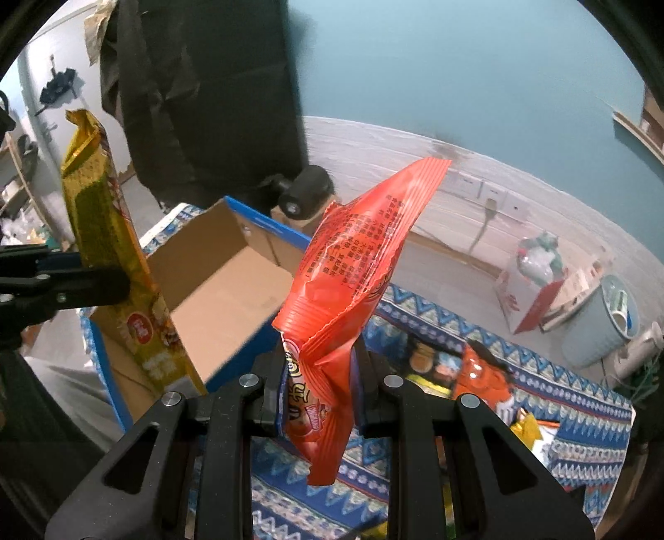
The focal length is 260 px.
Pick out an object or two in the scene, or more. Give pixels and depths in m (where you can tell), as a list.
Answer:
- patterned cloth [573, 420]
- orange-red packet [357, 258]: 0.096 m
- open cardboard box [233, 299]: 0.393 m

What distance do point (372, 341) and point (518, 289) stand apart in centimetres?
54.1

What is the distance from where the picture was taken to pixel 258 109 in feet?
2.26

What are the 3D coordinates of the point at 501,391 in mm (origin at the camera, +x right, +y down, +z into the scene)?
(191, 131, 199)

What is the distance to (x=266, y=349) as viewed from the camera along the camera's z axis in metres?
0.25

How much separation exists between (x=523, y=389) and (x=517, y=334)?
551 millimetres

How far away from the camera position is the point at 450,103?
0.54 m

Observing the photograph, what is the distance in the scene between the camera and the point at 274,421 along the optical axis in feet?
0.21

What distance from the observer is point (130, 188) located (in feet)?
5.51

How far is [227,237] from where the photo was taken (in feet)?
1.40

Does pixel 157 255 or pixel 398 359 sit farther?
pixel 157 255

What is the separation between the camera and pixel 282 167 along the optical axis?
91.2 cm

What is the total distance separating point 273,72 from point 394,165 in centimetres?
52.0

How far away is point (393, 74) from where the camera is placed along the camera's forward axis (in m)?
0.57

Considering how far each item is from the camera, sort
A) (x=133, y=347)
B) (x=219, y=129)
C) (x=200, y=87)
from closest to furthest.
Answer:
(x=133, y=347), (x=200, y=87), (x=219, y=129)

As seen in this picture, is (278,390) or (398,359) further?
(398,359)

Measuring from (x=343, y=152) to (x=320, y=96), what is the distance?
23.0 cm

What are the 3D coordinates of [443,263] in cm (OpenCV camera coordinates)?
(44.9, -1.8, 87.1)
